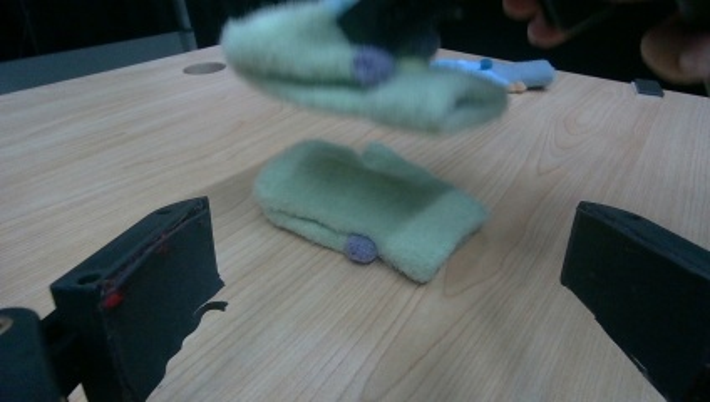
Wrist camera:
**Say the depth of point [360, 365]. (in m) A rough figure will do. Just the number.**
0.13

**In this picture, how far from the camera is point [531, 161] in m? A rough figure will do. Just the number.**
0.25

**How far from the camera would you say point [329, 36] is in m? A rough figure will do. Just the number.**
0.14

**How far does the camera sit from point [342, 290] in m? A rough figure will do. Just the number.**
0.16

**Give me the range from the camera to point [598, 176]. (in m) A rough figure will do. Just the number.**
0.24

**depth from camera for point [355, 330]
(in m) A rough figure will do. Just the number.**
0.15

